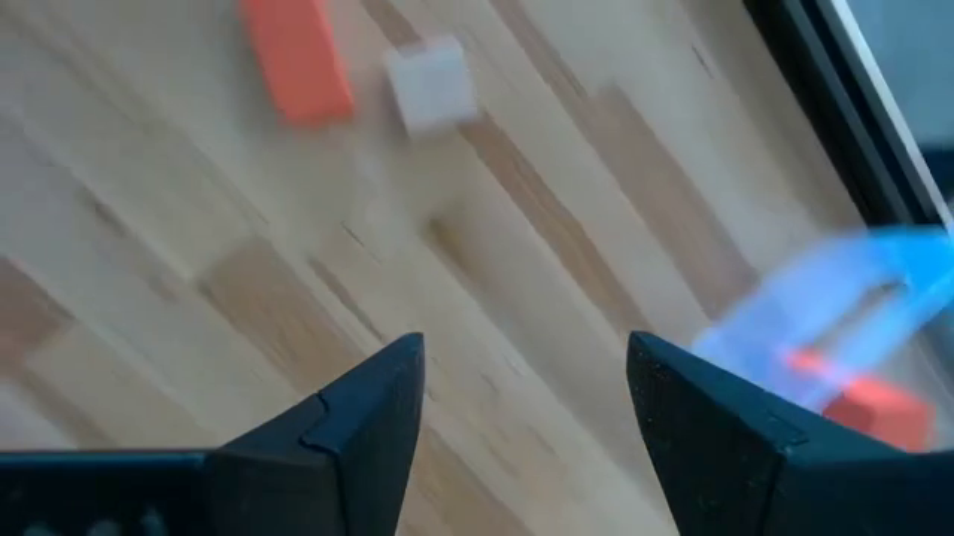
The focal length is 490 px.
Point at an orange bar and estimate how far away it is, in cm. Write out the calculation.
Pixel: (289, 29)
Edge pixels: (263, 69), (332, 46)
Size in pixels = sqrt((332 - 263)^2 + (69 - 46)^2) = 73 px
Actual size: about 2.8 cm
Distance from the camera = focal length * actual size / size in pixels = 490 * 2.8 / 73 = 18.8 cm
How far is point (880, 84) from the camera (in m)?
0.23
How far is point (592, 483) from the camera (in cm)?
25.9
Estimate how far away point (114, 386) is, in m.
0.21
